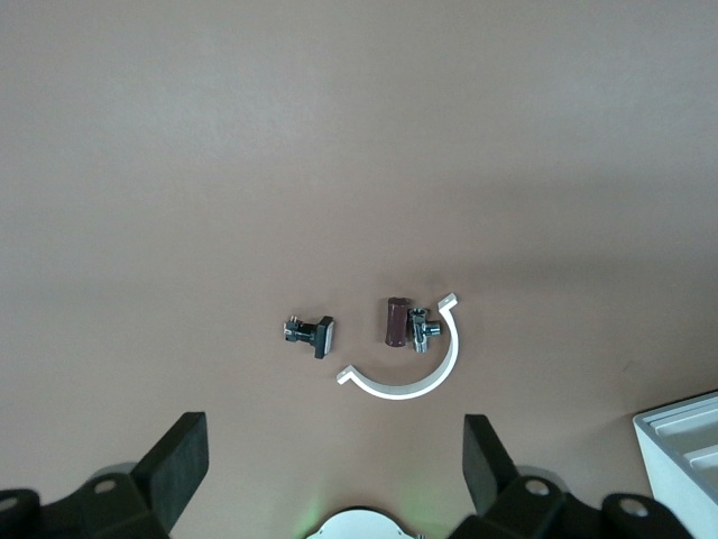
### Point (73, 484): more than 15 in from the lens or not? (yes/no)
Yes

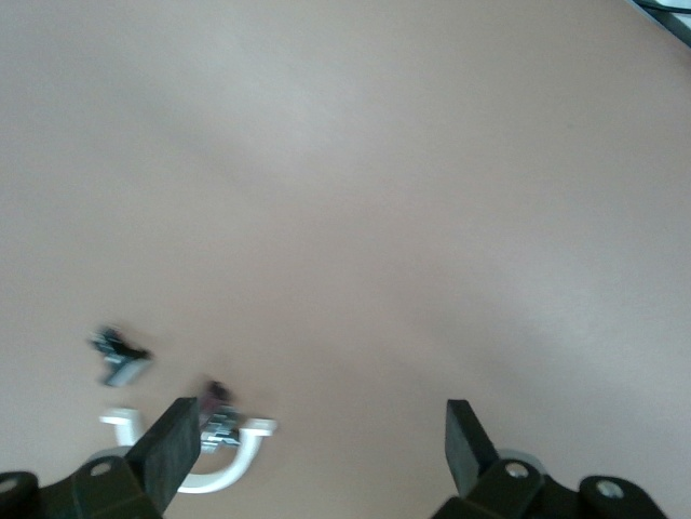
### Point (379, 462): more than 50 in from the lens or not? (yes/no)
No

